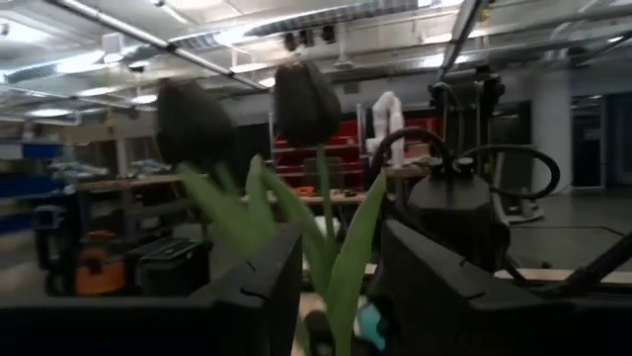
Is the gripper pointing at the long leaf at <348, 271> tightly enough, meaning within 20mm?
No

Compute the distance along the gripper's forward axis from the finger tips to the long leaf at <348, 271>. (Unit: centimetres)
4.6

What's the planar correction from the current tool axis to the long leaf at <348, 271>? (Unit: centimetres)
0.6 right; 4.7 down

